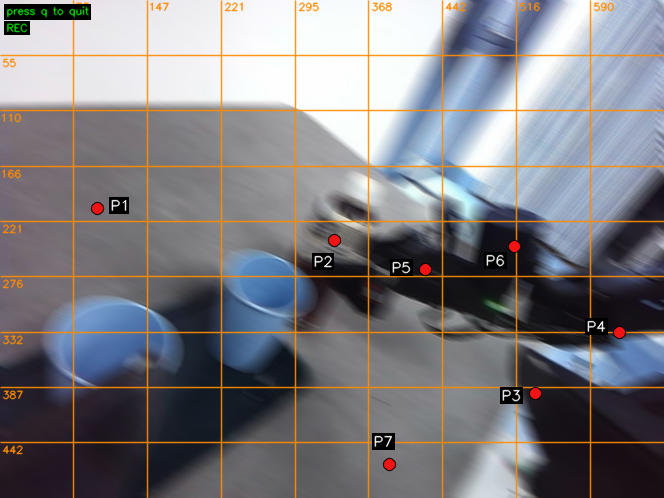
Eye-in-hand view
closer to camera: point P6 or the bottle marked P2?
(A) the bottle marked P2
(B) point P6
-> (B)
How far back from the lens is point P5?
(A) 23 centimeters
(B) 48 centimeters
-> (B)
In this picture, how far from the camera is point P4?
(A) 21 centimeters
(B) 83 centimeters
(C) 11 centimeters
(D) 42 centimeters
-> (D)
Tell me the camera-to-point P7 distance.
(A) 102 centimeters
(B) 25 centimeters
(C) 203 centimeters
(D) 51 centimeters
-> (D)
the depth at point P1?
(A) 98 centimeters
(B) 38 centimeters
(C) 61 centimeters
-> (C)
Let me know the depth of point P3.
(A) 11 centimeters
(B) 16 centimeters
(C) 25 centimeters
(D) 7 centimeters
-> (A)
